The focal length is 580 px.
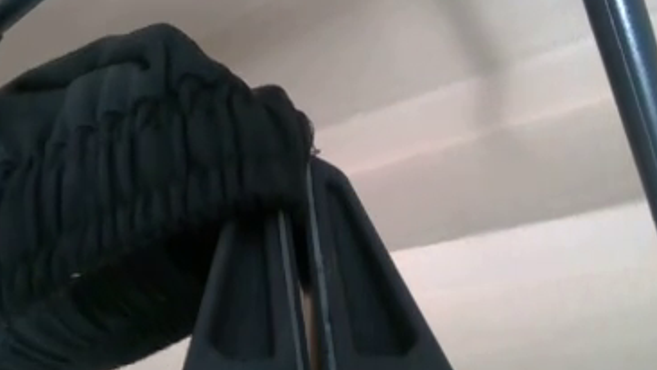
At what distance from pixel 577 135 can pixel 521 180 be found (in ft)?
0.183

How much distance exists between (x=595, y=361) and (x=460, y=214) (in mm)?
181

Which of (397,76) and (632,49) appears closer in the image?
(632,49)

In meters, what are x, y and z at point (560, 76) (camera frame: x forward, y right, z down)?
(0.449, 0.167, -0.079)

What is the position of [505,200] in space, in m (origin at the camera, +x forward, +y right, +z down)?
(0.513, 0.147, 0.014)

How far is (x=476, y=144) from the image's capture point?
505 millimetres

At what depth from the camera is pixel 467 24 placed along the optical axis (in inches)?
18.06

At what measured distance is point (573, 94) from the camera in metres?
0.452

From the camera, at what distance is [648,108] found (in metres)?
0.347

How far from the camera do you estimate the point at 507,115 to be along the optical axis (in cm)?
48.0

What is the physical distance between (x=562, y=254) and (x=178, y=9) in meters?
0.417

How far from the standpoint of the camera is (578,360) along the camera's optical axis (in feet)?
1.834

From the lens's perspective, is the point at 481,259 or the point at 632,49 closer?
the point at 632,49

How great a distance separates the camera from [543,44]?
442 mm

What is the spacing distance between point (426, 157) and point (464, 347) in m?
0.212

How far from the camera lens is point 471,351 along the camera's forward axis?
1.987 feet

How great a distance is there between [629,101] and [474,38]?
13.9cm

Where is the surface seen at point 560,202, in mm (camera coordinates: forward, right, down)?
(492, 184, 14)

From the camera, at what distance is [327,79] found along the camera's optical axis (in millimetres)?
529

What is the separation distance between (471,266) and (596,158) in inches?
5.65
